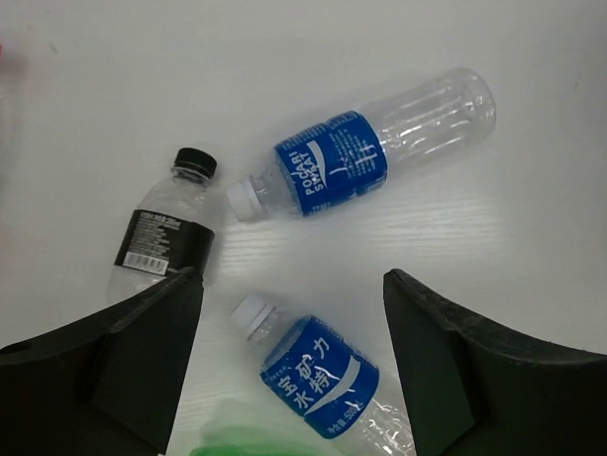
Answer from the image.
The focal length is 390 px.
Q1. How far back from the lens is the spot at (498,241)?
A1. 33.4 centimeters.

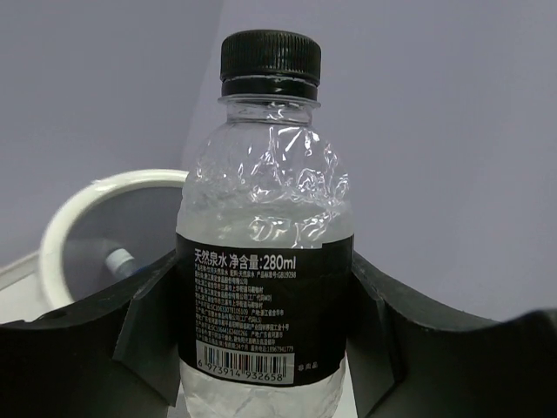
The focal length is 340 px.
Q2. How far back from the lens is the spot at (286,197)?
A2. 9.5 centimeters.

